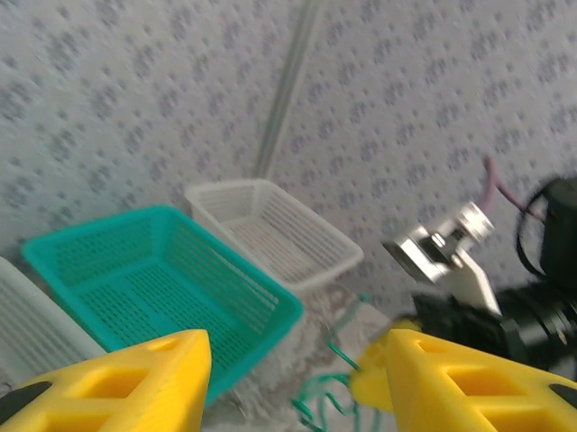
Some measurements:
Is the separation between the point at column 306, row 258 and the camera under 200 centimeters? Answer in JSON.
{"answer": true}
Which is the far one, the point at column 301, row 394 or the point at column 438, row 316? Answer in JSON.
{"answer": "point at column 301, row 394"}
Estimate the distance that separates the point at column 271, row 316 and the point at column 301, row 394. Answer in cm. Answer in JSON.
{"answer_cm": 12.7}
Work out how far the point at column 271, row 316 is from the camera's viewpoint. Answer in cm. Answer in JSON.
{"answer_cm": 58.4}
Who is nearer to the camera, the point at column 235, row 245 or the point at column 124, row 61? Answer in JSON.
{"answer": "point at column 124, row 61"}
